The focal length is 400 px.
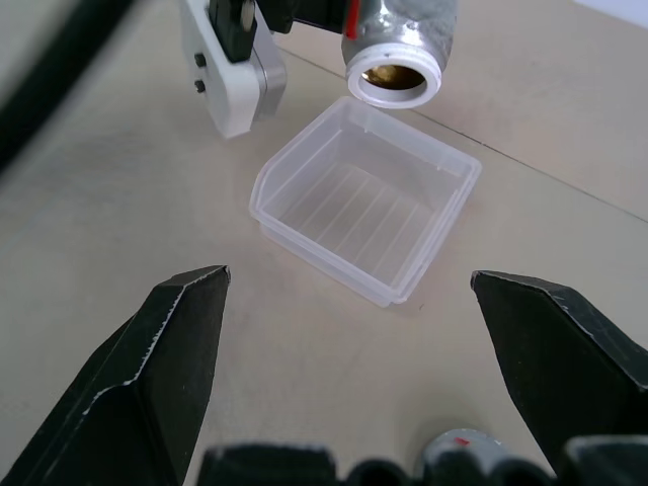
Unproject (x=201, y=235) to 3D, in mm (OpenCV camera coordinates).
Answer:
(-69, -4, 246)

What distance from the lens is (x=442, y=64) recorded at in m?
0.188

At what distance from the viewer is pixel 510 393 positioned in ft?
0.283

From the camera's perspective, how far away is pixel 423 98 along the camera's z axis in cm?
19.8

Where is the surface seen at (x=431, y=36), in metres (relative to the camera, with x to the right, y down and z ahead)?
(0.055, -0.095, 0.183)

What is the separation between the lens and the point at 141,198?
0.830ft

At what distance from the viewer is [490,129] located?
358 mm

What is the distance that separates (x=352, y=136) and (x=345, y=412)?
0.625 ft

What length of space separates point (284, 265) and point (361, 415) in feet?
0.313

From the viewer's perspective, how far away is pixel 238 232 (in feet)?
0.827

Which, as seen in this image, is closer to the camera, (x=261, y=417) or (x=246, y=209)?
(x=261, y=417)

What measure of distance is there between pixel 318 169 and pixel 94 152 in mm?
152

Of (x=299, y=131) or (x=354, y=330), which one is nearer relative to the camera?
(x=354, y=330)

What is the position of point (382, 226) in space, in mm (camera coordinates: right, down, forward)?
(46, -11, 269)

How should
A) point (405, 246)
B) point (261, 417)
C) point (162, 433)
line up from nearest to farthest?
point (162, 433)
point (261, 417)
point (405, 246)

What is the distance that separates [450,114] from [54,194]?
317mm

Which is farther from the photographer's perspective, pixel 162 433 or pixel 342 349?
pixel 342 349

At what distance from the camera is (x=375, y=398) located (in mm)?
205

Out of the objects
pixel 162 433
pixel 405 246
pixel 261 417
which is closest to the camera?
pixel 162 433

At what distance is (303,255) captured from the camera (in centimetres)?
24.7

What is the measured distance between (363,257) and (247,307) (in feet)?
0.255

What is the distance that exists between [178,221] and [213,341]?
173 millimetres

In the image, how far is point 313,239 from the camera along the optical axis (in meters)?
0.252
